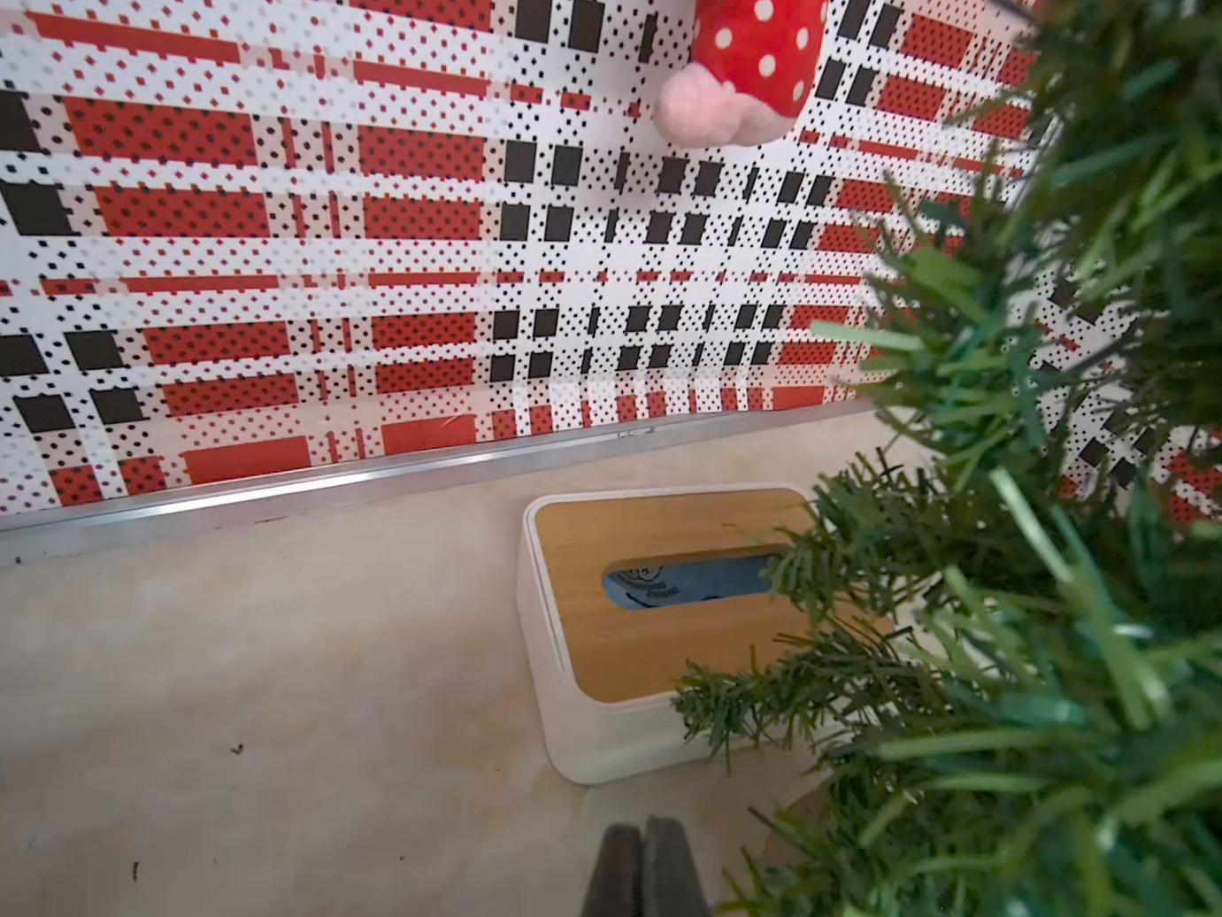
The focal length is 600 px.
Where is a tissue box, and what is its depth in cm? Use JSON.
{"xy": [571, 728], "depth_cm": 24.8}
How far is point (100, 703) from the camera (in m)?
0.256
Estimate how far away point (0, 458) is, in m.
0.325
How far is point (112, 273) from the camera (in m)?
0.297
